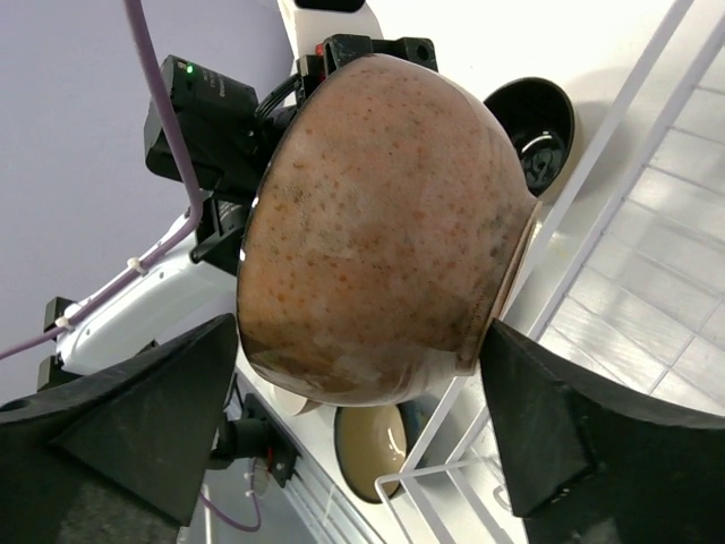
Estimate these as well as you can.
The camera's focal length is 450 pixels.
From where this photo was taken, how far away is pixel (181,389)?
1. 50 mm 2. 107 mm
2.
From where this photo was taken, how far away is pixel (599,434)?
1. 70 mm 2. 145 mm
1.
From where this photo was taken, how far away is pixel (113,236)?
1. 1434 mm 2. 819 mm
2.
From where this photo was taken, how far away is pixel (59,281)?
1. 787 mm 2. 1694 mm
1.
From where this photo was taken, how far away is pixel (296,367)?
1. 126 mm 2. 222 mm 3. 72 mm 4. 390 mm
1.
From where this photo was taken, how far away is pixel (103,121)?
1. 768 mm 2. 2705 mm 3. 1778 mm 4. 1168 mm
1.
